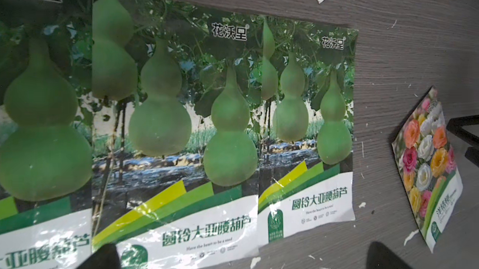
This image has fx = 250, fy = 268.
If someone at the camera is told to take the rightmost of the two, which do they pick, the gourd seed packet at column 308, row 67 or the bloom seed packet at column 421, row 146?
the bloom seed packet
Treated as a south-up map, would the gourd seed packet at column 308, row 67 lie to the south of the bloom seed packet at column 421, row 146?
yes
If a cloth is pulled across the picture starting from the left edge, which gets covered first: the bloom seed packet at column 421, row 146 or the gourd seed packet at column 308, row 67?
the gourd seed packet
